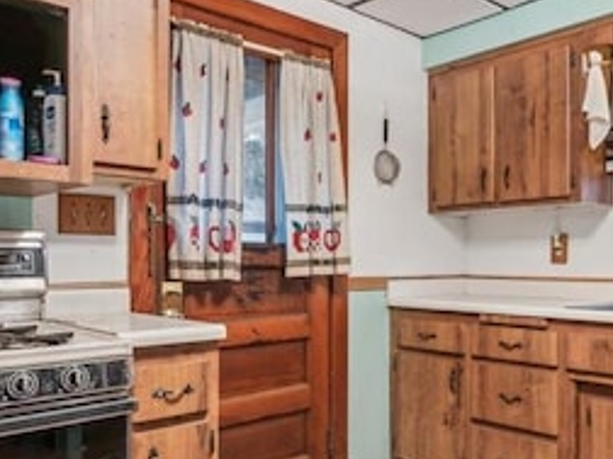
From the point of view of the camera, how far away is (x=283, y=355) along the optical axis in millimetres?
2904

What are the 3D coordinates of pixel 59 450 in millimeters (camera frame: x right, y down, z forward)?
(-532, 491, 1489)

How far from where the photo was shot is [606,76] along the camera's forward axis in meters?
2.82

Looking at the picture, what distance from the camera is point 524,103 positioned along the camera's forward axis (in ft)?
9.96

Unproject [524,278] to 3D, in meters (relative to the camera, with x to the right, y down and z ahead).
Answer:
(1.15, 0.26, 3.30)

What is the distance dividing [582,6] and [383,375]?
1950 millimetres

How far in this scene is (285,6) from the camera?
3000 mm

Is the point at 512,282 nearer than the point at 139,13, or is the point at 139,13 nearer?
the point at 139,13

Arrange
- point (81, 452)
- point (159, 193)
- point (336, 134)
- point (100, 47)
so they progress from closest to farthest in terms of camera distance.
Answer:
1. point (81, 452)
2. point (100, 47)
3. point (159, 193)
4. point (336, 134)

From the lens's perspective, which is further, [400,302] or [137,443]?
[400,302]

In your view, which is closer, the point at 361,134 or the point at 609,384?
the point at 609,384

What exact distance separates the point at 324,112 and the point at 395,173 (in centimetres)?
56

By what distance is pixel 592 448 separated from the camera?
235 cm

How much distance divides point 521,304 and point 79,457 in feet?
6.19

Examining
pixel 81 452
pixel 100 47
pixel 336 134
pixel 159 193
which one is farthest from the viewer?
pixel 336 134

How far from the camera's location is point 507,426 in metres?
2.64

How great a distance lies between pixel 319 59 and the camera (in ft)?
10.1

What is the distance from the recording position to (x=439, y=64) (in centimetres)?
350

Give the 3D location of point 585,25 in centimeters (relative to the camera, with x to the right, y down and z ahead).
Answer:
(126, -91, 287)

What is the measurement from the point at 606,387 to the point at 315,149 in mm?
1582

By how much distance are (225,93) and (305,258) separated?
2.51 ft

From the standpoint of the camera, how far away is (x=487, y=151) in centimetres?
319

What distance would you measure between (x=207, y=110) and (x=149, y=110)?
1.77 ft
